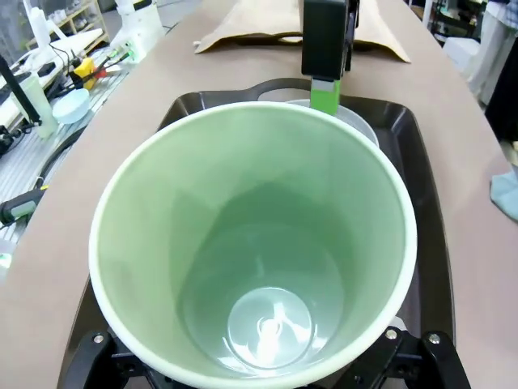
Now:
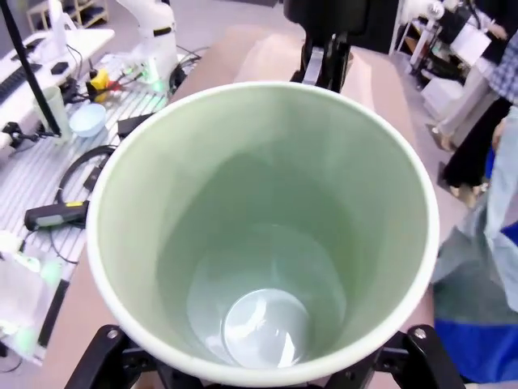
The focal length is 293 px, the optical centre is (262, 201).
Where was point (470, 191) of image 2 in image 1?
[511, 147]
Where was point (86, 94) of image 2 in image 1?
[71, 85]
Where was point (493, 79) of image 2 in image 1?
[508, 17]
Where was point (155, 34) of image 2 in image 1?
[136, 8]
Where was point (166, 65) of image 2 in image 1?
[152, 40]
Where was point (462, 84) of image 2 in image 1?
[477, 40]
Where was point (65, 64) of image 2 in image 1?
[52, 64]
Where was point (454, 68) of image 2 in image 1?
[466, 25]
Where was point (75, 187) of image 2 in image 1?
[55, 172]
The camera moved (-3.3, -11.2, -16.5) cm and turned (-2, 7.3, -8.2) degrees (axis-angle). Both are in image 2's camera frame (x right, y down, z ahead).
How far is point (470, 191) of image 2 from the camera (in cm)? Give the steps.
Match in image 1: (511, 147)
Lens distortion: too large to triangulate
Estimated depth ≈ 185.2 cm
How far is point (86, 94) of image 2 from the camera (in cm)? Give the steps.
Match in image 1: (71, 85)
Lens distortion: too large to triangulate
Estimated depth ≈ 76.6 cm
